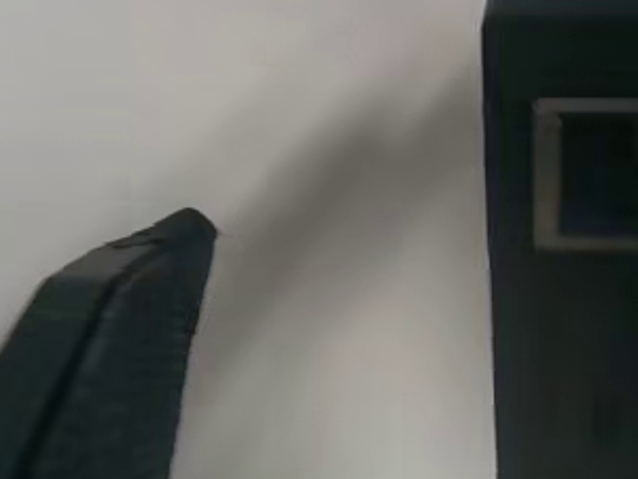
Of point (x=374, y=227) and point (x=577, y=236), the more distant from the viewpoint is point (x=374, y=227).
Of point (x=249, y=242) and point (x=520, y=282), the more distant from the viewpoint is point (x=249, y=242).
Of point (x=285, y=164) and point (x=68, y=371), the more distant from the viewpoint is point (x=285, y=164).
